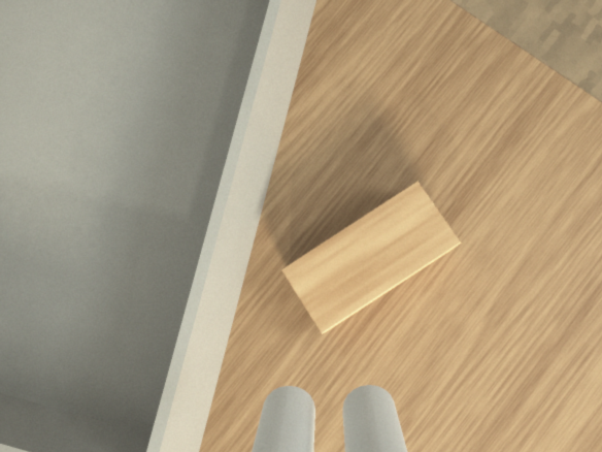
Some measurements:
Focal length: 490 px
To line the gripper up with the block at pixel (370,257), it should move 1.9 cm to the right and 1.8 cm up.
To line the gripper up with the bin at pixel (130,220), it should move 10.1 cm to the left and 3.0 cm up.
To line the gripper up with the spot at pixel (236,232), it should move 4.0 cm to the left and 2.9 cm up.
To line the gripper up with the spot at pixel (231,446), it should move 4.6 cm to the left and 7.4 cm down.
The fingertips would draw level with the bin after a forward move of 13.5 cm.
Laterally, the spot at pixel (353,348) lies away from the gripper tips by 1.2 cm to the right.
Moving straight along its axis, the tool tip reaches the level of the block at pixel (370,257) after 9.9 cm.
